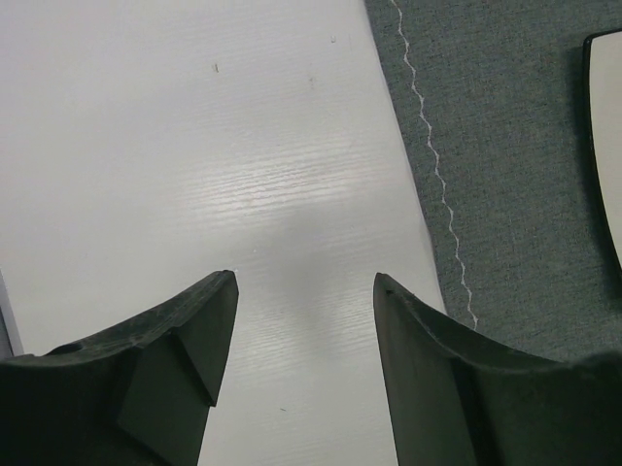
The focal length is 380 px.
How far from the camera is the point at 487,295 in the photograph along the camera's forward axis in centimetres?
30.8

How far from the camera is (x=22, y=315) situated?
0.297 meters

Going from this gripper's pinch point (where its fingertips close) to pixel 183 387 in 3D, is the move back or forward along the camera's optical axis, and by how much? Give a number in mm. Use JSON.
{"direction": "back", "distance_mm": 57}

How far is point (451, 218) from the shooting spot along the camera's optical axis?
30.2cm

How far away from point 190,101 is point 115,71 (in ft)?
0.199

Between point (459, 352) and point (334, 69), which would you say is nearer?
point (459, 352)

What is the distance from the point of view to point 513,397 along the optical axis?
4.7cm

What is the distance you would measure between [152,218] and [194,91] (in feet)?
0.339

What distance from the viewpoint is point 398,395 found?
0.101 m

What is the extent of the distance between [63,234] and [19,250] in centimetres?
3.7

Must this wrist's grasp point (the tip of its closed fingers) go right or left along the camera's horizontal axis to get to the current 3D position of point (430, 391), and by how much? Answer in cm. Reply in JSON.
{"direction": "right", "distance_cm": 2.7}

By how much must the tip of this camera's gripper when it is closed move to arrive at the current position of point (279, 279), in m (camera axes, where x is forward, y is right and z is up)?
(0.152, -0.024, -0.017)

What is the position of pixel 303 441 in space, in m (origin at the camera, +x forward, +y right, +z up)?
(0.312, -0.010, -0.169)

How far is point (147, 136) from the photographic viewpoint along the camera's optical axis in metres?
0.290

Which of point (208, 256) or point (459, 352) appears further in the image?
point (208, 256)

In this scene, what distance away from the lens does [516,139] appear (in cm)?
29.9

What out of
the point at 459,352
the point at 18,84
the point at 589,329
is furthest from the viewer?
the point at 589,329

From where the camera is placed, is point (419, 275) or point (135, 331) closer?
point (135, 331)

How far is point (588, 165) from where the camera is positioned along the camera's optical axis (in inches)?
11.84

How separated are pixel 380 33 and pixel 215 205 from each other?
18.3cm

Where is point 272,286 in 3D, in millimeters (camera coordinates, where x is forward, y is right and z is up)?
(302, -34, -40)

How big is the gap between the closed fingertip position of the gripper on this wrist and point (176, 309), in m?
0.059

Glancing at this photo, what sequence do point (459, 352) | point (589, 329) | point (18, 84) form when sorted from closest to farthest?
point (459, 352) < point (18, 84) < point (589, 329)

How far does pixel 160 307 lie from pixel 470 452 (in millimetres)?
80

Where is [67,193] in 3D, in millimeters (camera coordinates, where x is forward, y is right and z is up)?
(291, -192, 33)

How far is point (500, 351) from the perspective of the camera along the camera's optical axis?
2.89 inches
